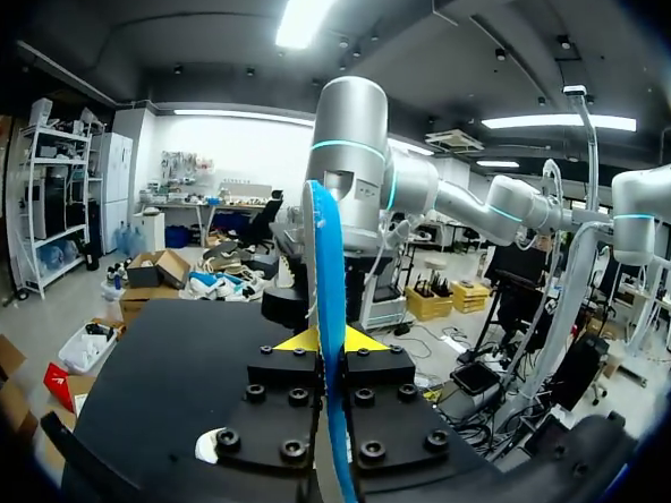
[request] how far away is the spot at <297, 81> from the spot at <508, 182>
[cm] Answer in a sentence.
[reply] The estimated distance from the spot at <297, 81> to the spot at <508, 182> is 465.0 centimetres.
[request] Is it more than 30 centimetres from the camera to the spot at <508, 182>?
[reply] yes
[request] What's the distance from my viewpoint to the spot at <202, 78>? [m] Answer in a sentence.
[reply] Looking through the camera, the spot at <202, 78> is about 3.073 metres away.
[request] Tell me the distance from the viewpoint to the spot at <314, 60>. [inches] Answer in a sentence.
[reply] Measured from the camera, the spot at <314, 60> is 116.7 inches away.
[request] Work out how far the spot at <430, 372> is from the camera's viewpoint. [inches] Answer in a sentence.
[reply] The spot at <430, 372> has a depth from the camera of 59.5 inches.
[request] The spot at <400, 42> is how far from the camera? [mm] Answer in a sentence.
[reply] The spot at <400, 42> lies at roughly 1822 millimetres from the camera.
